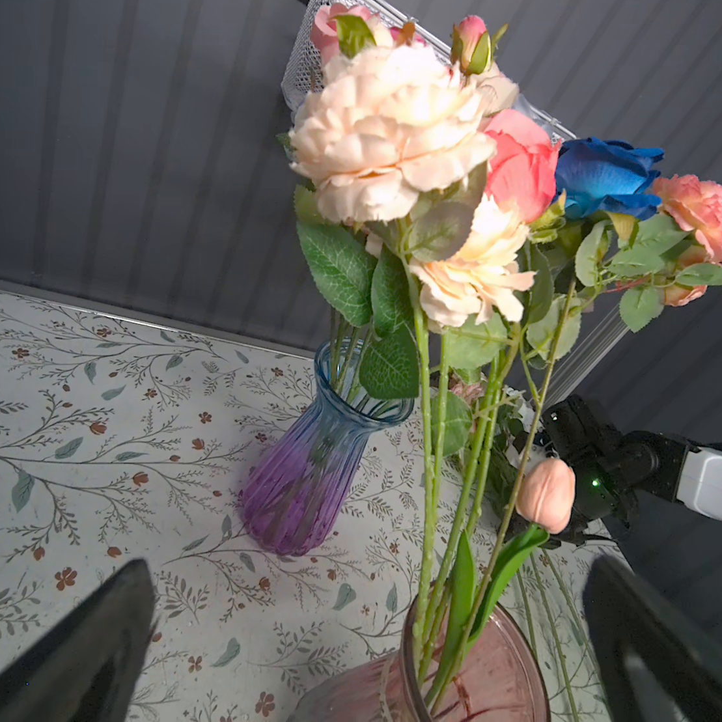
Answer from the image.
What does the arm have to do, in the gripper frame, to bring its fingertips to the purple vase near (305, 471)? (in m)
Left 0.056 m, then down 0.209 m, then forward 0.257 m
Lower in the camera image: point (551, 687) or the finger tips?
Point (551, 687)
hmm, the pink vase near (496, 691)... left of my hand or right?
Right
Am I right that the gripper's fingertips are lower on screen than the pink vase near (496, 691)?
No
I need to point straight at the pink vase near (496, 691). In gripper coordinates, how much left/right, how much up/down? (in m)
Right 0.084 m, then down 0.232 m
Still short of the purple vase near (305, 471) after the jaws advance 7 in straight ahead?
Yes
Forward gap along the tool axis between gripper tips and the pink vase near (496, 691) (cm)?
9.3 cm
